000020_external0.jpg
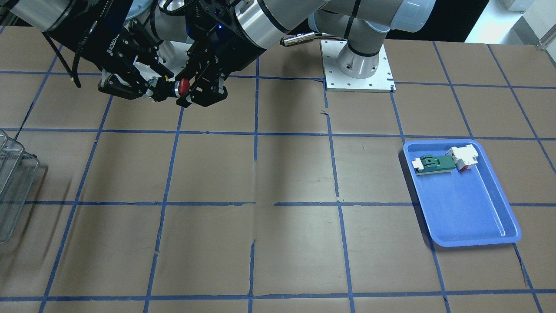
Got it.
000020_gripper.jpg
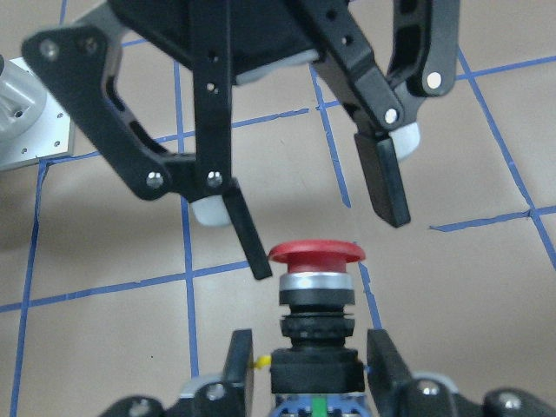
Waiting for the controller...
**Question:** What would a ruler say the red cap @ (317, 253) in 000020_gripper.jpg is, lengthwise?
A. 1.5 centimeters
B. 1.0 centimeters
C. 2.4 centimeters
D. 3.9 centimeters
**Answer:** D.

